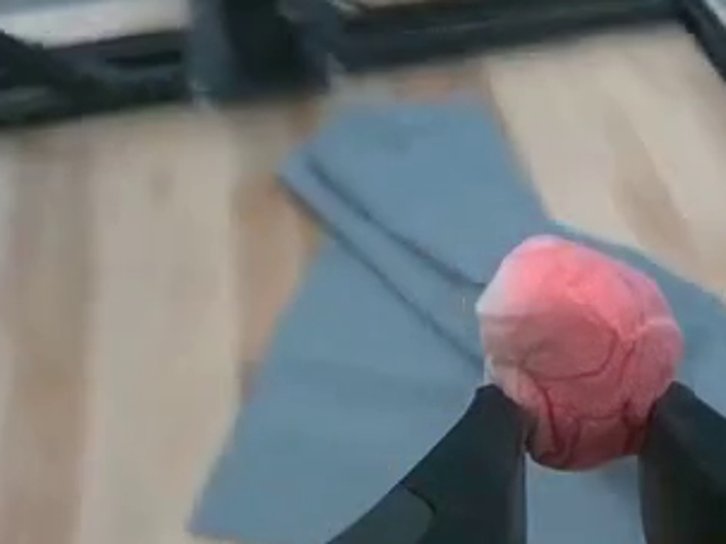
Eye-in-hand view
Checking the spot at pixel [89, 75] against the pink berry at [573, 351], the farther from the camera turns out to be the spot at pixel [89, 75].
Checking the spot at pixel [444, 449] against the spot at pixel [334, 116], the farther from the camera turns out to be the spot at pixel [334, 116].
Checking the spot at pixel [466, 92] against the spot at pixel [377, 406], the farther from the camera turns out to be the spot at pixel [466, 92].
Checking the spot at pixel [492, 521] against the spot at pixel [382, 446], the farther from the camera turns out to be the spot at pixel [382, 446].
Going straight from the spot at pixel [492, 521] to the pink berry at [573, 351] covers 1.2 in.
